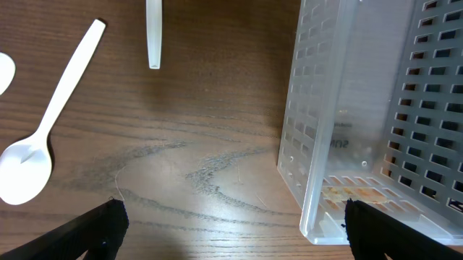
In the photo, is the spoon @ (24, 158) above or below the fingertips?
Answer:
above
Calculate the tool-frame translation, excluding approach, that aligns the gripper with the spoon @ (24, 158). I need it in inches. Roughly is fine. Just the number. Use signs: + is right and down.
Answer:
[-6, 1]
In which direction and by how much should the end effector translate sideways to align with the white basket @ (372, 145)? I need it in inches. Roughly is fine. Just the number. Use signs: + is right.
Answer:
5
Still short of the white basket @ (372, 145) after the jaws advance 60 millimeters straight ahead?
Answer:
yes
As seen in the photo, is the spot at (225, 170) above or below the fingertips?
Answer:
above
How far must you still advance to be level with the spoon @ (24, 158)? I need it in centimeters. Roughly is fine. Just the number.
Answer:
8
